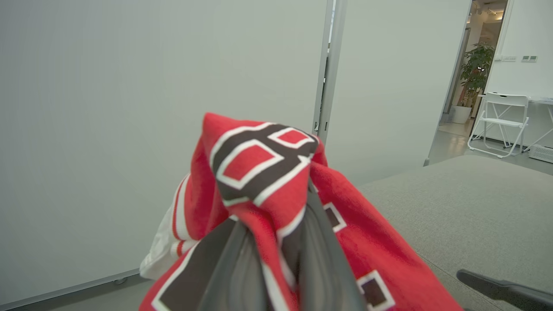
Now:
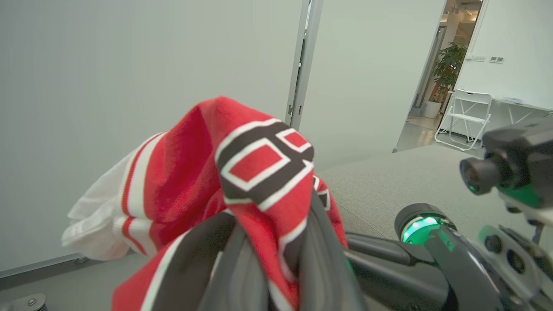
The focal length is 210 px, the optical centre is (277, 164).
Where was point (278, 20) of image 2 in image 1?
[302, 41]
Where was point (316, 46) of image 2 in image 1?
[341, 63]
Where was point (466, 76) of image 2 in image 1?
[496, 78]
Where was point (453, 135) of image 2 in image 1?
[488, 141]
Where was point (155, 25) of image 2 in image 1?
[188, 56]
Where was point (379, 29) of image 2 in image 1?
[403, 39]
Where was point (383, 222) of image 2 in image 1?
[426, 245]
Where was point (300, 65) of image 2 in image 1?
[324, 80]
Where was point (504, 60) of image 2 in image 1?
[537, 59]
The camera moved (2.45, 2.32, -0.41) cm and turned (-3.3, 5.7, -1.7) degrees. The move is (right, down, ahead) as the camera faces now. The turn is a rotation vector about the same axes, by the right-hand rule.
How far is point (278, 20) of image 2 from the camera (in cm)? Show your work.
Match in image 1: (302, 41)
Lens distortion: small
Corrected for the turn = (302, 41) rotated by (3.3, -5.7, 1.7) degrees = (285, 26)
Shift in x = 285 − 278 = 7 px, too small to triangulate
Depth by eye ≈ 65.6 cm
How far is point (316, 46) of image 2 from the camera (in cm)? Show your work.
Match in image 1: (341, 63)
Lens distortion: small
Corrected for the turn = (341, 63) rotated by (3.3, -5.7, 1.7) degrees = (323, 52)
Shift in x = 323 − 316 = 7 px, too small to triangulate
Depth by eye ≈ 77.5 cm
